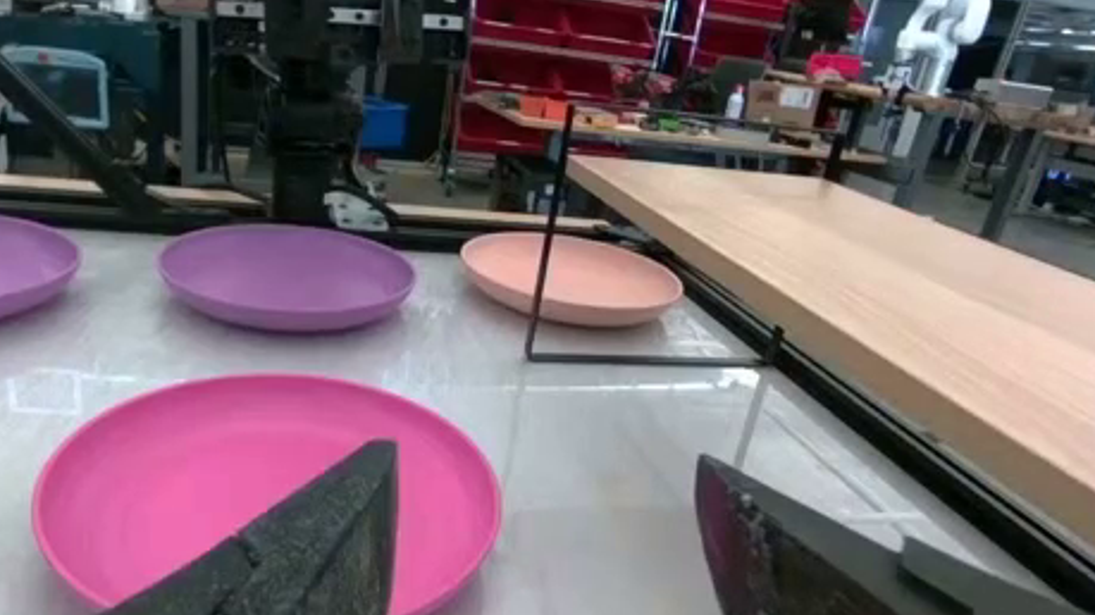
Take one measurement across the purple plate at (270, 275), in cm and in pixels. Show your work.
Physical size ≈ 18.2 cm
Opposite edges: (163, 277), (413, 277)
Apparent size = 413 - 163 = 250 px
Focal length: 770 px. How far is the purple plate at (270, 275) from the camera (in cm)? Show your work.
Depth = focal length × physical size / apparent size = 770 × 18.2 / 250 = 56.1 cm
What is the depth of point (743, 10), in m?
4.248
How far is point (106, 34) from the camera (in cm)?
234.1
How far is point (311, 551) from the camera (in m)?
0.071
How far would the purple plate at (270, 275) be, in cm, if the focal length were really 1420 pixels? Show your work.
Depth = focal length × physical size / apparent size = 1420 × 18.2 / 250 = 103.4 cm
